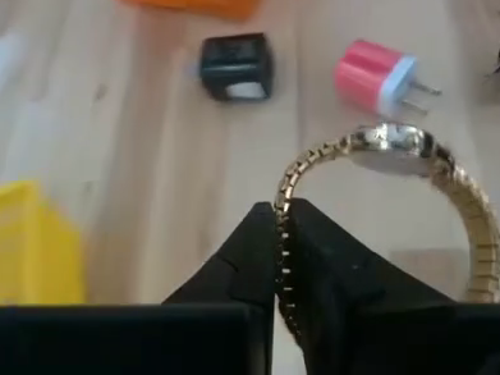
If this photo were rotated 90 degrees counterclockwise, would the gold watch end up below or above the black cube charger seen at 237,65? above
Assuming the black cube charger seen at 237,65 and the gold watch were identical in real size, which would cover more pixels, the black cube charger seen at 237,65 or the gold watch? the gold watch
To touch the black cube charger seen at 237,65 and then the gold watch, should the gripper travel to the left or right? right
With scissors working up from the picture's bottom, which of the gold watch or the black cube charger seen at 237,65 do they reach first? the gold watch
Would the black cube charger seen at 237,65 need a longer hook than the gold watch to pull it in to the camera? yes
